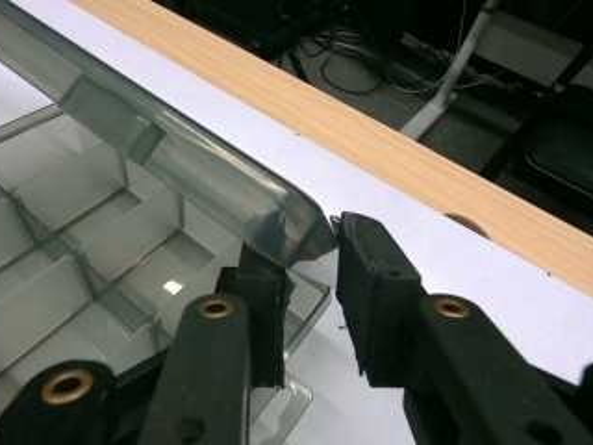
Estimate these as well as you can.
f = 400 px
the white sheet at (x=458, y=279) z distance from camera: 26 centimetres
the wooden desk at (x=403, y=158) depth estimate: 36 centimetres
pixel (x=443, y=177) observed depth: 36 centimetres
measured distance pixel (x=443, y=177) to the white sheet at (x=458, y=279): 13 centimetres
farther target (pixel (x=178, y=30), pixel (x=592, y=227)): pixel (x=592, y=227)
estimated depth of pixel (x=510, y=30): 132 centimetres
